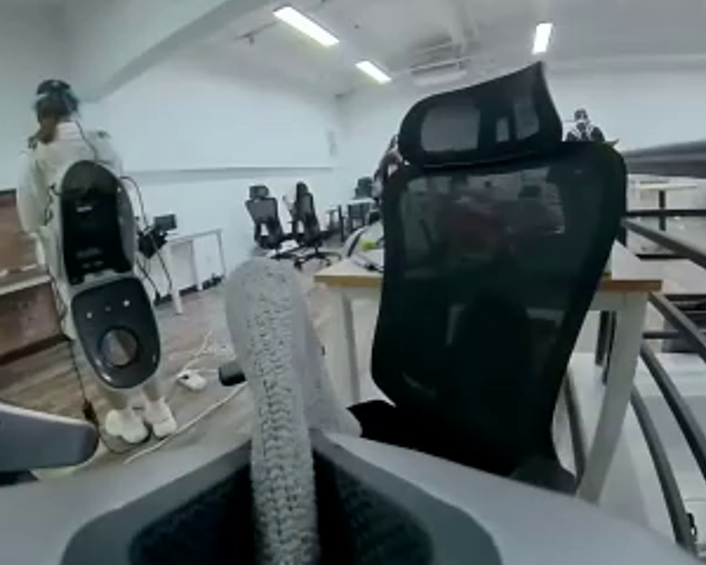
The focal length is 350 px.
Report the depth value at the cloth near <271, 406>. [cm]

It's roughly 7.6 cm from the lens.

Report the depth value at the point at <436, 262>. [cm]

It's roughly 70.2 cm from the lens.

Report the depth value at the point at <575, 420>. [cm]

It's roughly 126.0 cm from the lens.

Report the depth value at the point at <530, 137>. [cm]

It's roughly 52.8 cm from the lens.

Report the depth value at the point at <250, 342>. [cm]

It's roughly 8.9 cm from the lens.

Report the depth value at the point at <187, 229>. [cm]

It's roughly 353.9 cm from the lens.

What's the depth to the point at <321, 180>? [cm]

587.1 cm or so.

